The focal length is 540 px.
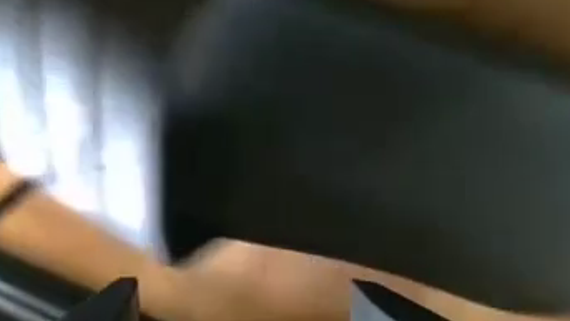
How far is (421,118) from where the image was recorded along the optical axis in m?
0.17

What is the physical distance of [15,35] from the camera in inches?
6.38

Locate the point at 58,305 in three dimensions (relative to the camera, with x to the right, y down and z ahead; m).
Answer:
(-0.122, 0.078, 0.271)

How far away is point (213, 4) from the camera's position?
15.6 cm

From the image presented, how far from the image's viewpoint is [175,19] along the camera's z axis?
6.04 inches

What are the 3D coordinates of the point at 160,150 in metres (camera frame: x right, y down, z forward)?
(-0.040, -0.003, 0.171)

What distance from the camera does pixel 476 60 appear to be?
16.1cm

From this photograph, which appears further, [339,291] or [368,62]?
[339,291]

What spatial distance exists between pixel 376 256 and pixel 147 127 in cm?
9.3

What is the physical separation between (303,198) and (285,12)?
0.206 ft

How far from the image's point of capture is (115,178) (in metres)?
0.18

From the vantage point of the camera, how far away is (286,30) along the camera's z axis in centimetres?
16.4

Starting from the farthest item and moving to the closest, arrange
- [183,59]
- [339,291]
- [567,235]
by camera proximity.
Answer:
[339,291], [567,235], [183,59]

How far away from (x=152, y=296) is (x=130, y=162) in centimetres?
11.4

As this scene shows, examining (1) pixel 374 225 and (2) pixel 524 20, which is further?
(1) pixel 374 225

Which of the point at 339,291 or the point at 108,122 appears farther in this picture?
the point at 339,291

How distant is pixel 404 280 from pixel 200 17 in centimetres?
12.9

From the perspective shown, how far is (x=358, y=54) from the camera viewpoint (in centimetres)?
16.4

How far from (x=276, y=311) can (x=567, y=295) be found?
0.11 m

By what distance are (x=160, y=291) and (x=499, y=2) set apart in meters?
0.19

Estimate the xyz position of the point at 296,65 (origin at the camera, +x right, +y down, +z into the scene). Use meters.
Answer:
(0.003, -0.028, 0.168)

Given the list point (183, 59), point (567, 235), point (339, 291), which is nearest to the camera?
point (183, 59)

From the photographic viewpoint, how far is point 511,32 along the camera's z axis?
167mm
